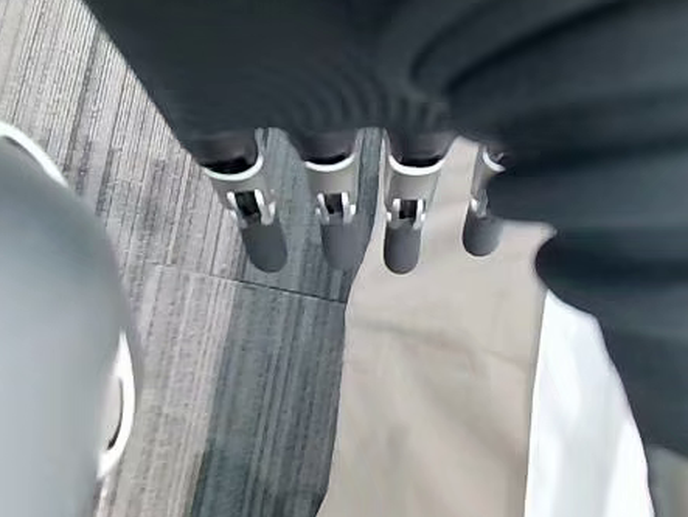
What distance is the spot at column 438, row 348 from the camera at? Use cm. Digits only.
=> 33.9
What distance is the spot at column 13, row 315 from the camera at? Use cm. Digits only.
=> 13.6
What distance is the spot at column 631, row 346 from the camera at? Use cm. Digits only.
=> 6.3
